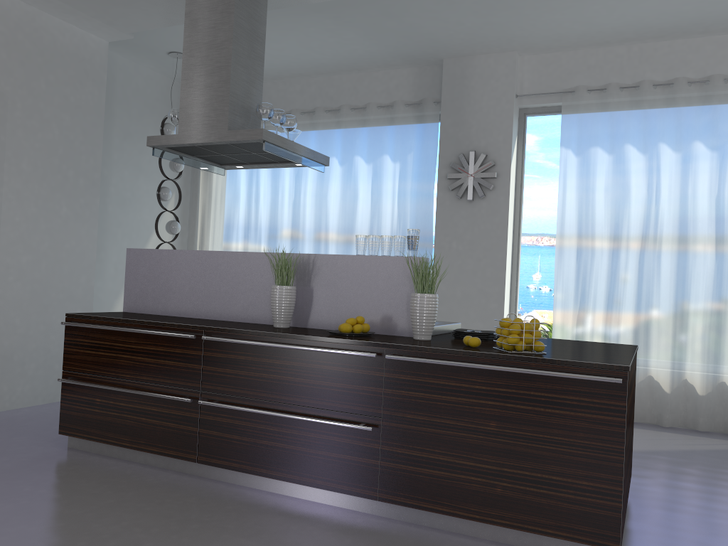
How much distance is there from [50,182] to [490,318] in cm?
414

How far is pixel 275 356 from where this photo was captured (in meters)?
3.32

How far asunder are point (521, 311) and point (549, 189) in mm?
1253

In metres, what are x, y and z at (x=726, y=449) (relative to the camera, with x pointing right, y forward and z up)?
(2.80, 4.87, -1.37)

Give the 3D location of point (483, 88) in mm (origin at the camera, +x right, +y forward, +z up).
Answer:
(1202, 6325, 1851)

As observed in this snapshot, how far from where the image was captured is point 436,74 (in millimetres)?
6699

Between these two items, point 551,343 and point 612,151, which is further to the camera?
point 612,151

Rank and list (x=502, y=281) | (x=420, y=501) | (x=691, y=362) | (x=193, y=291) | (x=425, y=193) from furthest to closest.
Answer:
(x=425, y=193) > (x=502, y=281) > (x=691, y=362) > (x=193, y=291) > (x=420, y=501)

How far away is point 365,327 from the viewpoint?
11.2 ft

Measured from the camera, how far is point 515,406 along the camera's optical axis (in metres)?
2.79

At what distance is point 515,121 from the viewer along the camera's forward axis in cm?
630

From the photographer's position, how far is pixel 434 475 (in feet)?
9.60

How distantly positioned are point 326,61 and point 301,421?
4.66 metres

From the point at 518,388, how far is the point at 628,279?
11.5 feet

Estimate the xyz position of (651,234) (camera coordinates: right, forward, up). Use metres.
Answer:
(2.60, 5.70, 0.35)

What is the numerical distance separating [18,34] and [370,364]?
13.1 feet

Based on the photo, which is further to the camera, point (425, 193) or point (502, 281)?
point (425, 193)

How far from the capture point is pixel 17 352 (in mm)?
5005

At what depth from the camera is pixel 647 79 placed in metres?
5.72

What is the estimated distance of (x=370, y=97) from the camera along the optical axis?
23.0 feet

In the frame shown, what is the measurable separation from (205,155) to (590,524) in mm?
3576

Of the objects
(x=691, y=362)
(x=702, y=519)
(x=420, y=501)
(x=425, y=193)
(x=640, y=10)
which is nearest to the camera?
(x=420, y=501)

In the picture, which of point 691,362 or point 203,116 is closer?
point 203,116
